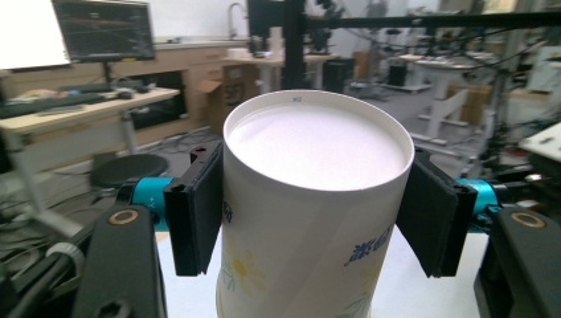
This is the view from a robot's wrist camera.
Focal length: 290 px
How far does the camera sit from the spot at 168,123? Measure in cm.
Depth: 276.0 cm.
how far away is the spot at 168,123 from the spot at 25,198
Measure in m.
I'd say 1.296 m.
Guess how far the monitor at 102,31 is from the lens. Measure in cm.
Around 154.9 cm.
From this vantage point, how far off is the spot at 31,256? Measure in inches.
I'd estimate 50.6 in.
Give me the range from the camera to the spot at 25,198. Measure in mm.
I'd say 1672 mm.
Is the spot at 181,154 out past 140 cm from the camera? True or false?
True
